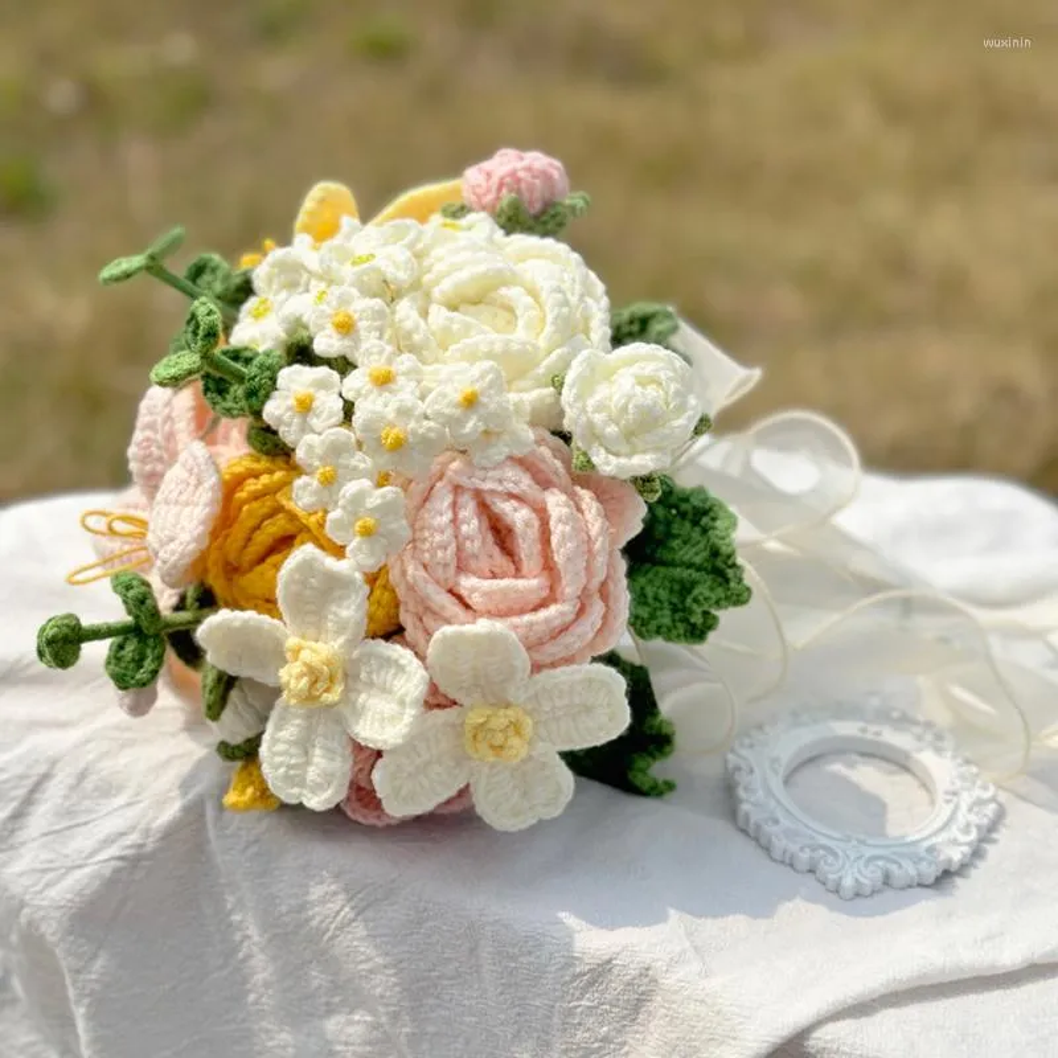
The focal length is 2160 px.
Operator: Is the eucalyptus leaf sprig located at (123, 635) nearer the camera than the spot at pixel (906, 692), or is it the reverse? Answer in a sentence.
Robot: The eucalyptus leaf sprig located at (123, 635) is nearer the lens.
Operator: Give me the depth of the crocheted flower bouquet located at (414, 511). Give it in cm. Answer in a sentence.
Robot: The crocheted flower bouquet located at (414, 511) sits about 72.1 cm away.
Operator: Quick one: depth of the white crochet rose located at (505, 314)? Give it in cm. Tell me briefly.
Robot: About 75.1 cm from the camera.
Operator: Where along the depth axis is the white daisy flower located at (319, 679), counting from the camera? Give it in cm. Tell me briefly.
Robot: Close to 71.8 cm.
Operator: Please give distance of the crocheted flower bouquet located at (414, 511) from the spot at pixel (114, 866). Give it in cm. Tell me briefly.
Robot: ~17.6 cm
